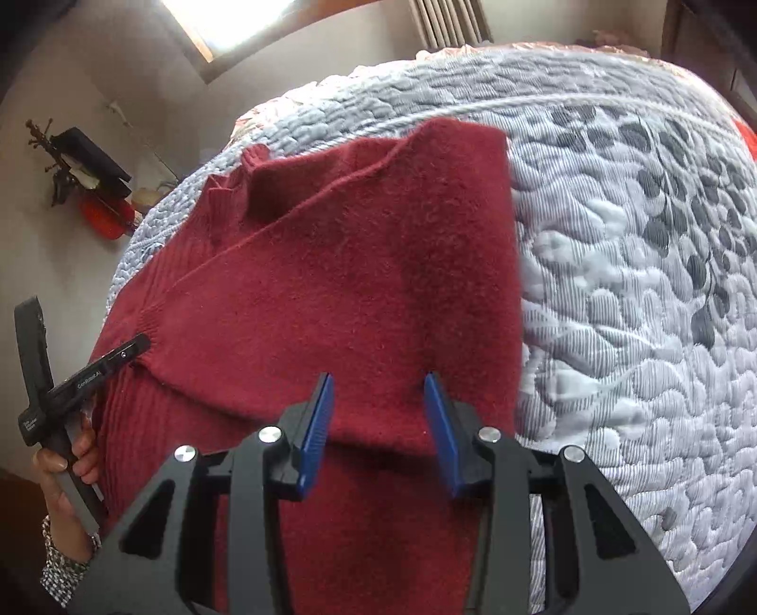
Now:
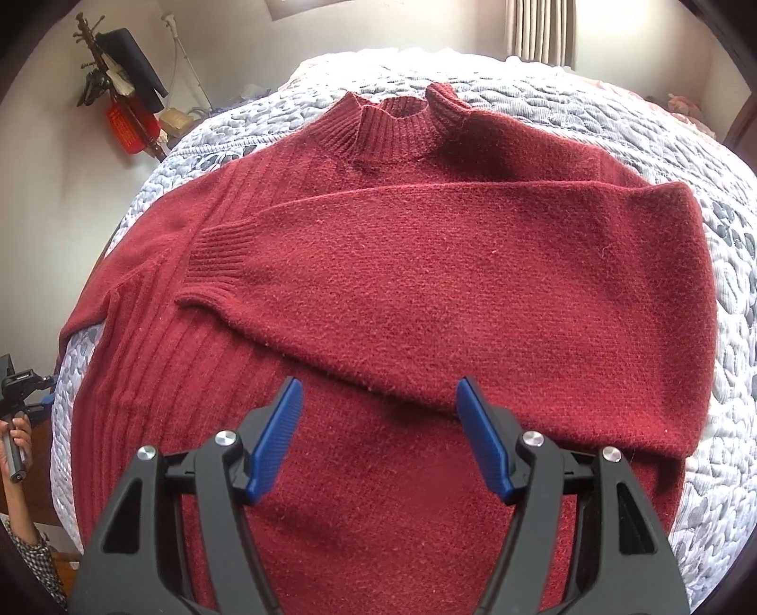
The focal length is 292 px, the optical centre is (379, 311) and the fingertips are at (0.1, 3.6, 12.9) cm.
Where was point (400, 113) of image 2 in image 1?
[237, 183]
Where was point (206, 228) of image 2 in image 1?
[143, 309]
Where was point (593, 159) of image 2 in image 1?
[344, 157]
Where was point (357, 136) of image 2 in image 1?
[209, 216]
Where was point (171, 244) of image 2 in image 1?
[127, 326]
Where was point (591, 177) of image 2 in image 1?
[339, 177]
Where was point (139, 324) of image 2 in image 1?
[115, 389]
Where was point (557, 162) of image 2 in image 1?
[316, 177]
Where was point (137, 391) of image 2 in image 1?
[118, 444]
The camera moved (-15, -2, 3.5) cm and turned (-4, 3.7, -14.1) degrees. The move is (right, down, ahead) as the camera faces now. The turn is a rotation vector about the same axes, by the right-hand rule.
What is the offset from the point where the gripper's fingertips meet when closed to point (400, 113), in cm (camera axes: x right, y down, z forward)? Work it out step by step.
Same point in image 1: (237, 183)
Lens distortion: too large to triangulate
Depth by eye ≈ 21.2 cm
Right of the camera ≈ 1.8 cm
Down from the camera ≈ -17.3 cm
Offset = (right, down, depth) − fingertips = (1.8, -17.3, 21.2) − (0.1, 3.6, 12.9) = (1.7, -20.9, 8.3) cm
Between the fingers? no
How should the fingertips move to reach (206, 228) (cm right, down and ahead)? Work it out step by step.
Same point in image 1: (143, 309)
Lens distortion: too large to triangulate
Depth by eye ≈ 22.2 cm
Right of the camera ≈ -15.7 cm
Down from the camera ≈ -7.6 cm
Offset = (right, down, depth) − fingertips = (-15.7, -7.6, 22.2) − (0.1, 3.6, 12.9) = (-15.8, -11.2, 9.3) cm
Between the fingers? no
